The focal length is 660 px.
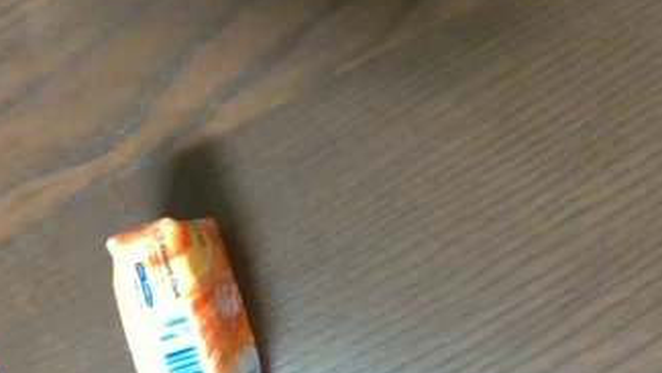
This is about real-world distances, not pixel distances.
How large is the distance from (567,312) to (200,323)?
134 millimetres

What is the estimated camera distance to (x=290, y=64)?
0.26m

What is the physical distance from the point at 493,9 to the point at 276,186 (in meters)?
0.11

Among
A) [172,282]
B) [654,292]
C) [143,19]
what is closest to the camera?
[172,282]

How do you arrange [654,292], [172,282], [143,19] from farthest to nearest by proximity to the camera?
[143,19]
[654,292]
[172,282]

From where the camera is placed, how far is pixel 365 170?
0.831 feet

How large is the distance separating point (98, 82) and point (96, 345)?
0.10 meters

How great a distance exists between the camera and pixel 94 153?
0.861 ft

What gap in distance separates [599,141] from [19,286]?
0.762 ft

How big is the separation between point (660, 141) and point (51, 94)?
23.6 centimetres

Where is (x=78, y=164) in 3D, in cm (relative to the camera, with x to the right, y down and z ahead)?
(-10.1, -0.9, 26.3)

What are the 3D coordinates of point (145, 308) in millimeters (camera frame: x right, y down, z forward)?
(-58, 38, 204)

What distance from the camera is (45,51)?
0.874ft

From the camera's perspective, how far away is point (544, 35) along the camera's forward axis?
0.25 metres

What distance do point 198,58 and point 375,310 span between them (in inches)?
4.72

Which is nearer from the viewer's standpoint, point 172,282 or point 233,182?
point 172,282

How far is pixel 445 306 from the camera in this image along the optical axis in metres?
0.25

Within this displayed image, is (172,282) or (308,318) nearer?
(172,282)

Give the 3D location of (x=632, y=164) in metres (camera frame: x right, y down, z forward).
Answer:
(0.112, -0.008, 0.245)

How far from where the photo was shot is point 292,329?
252 millimetres

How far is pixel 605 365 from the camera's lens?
0.24 metres

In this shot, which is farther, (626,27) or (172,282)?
(626,27)

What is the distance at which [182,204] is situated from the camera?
10.17 inches
